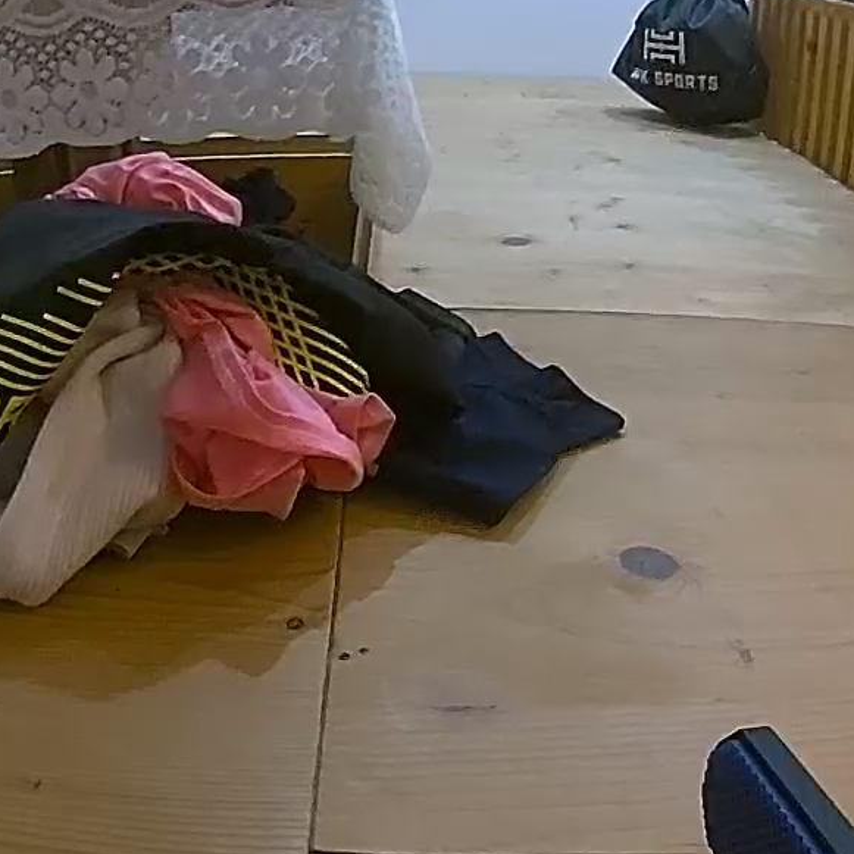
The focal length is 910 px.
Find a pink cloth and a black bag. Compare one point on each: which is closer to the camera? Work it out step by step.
Pink cloth: pixel (250, 432), depth ≈ 41.4 cm
Black bag: pixel (691, 53), depth ≈ 133.6 cm
Comparison: 41.4 < 133.6
Closer: pink cloth
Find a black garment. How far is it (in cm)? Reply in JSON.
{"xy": [21, 293], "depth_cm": 40.8}
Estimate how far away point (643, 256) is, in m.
0.833
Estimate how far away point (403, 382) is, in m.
0.471
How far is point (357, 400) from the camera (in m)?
0.446
